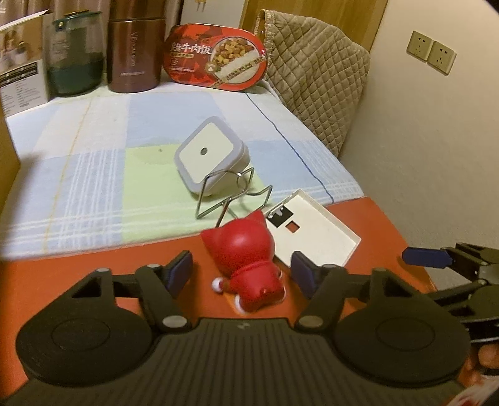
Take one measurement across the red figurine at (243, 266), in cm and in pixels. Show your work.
Physical size ≈ 6.6 cm
Opposite edges: (232, 220), (254, 311)
Size in pixels = √((254 − 232)² + (311 − 220)²) = 94 px
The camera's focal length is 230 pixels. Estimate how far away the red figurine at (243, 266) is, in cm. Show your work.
Depth = focal length × physical size ÷ size in pixels = 230 × 6.6 ÷ 94 = 16.1 cm
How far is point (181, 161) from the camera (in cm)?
22.2
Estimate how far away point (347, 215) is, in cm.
25.0
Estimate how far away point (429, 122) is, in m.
0.51
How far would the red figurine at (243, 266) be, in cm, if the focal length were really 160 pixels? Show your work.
Depth = focal length × physical size ÷ size in pixels = 160 × 6.6 ÷ 94 = 11.2 cm
